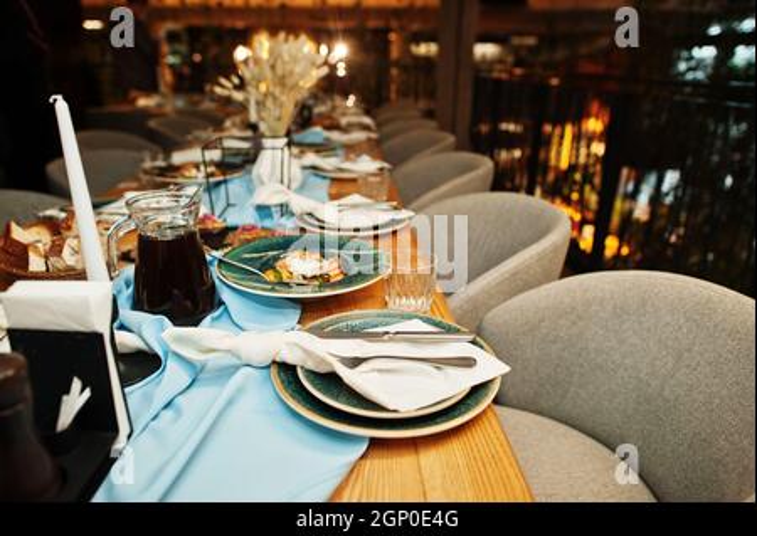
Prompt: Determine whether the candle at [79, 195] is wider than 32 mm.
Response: no

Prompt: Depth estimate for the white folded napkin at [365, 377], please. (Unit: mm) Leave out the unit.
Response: 852

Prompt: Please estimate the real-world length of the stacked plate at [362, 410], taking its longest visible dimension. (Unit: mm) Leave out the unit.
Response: 268

